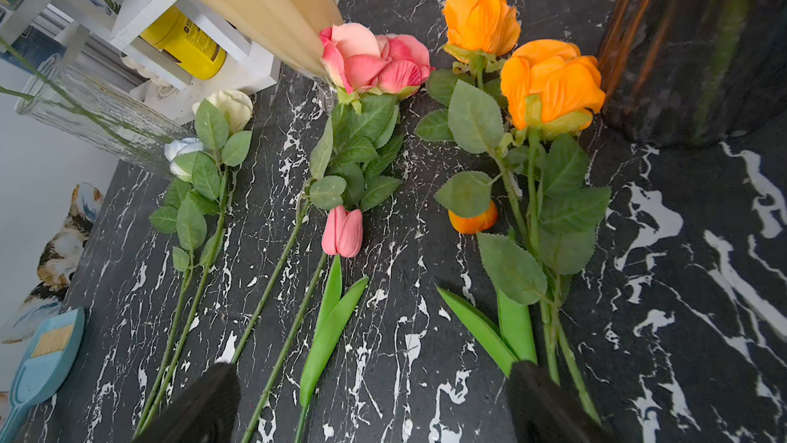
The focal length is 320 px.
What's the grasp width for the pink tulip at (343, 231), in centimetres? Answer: 4
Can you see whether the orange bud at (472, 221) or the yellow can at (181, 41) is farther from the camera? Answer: yellow can
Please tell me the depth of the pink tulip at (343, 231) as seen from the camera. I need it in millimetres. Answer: 292
